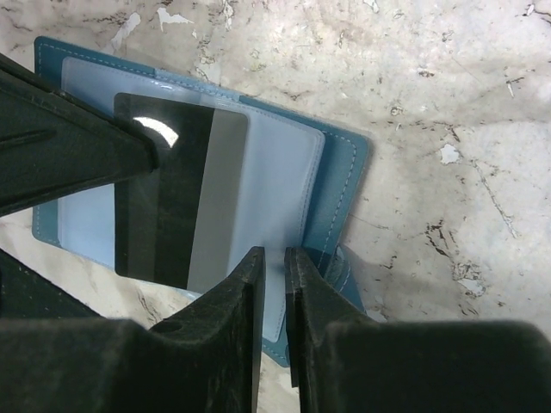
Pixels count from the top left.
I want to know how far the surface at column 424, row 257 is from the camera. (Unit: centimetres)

approximately 13.0 centimeters

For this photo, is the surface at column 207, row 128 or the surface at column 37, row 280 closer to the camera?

the surface at column 207, row 128

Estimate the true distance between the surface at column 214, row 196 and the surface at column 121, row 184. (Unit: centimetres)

approximately 4.5 centimeters

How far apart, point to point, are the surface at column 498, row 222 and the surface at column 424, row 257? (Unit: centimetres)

approximately 2.7 centimeters

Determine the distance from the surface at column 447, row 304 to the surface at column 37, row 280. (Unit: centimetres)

approximately 26.7 centimeters

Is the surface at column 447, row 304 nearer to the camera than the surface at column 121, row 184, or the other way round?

the surface at column 447, row 304

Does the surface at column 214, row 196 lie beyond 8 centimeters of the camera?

yes

